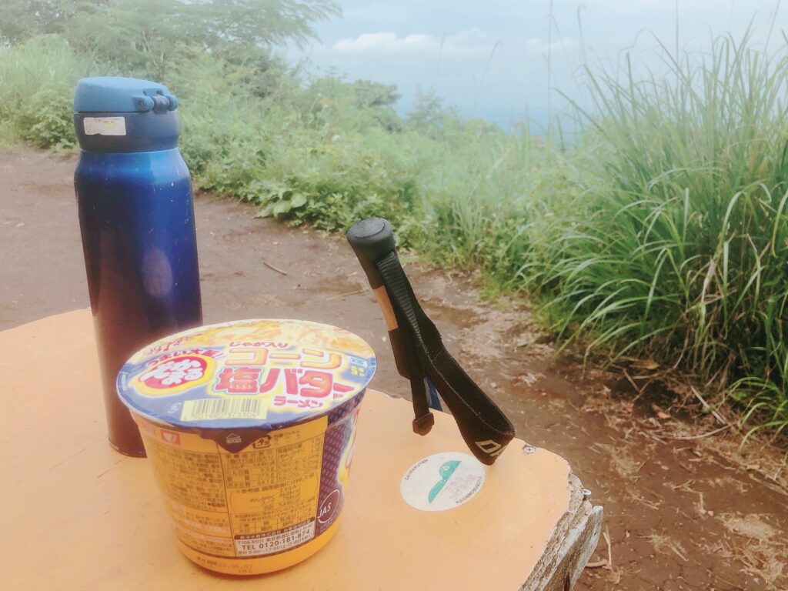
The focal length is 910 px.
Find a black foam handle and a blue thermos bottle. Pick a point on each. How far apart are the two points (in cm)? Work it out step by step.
Black foam handle: at (370, 252), depth ≈ 56.8 cm
Blue thermos bottle: at (134, 228), depth ≈ 57.9 cm
Difference in the image plane ≈ 15.1 cm
Depth difference = 57.9 − 56.8 = 1.1 cm
Distance = √(difference in the image plane² + depth difference²) = √(15.1² + 1.1²) = 15.1 cm
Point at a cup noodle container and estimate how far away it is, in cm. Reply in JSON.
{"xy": [250, 435], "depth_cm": 47.2}
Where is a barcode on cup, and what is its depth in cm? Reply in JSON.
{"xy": [223, 409], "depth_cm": 47.9}
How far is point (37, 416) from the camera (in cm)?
69.3
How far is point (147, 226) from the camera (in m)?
0.581
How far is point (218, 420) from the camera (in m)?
0.471
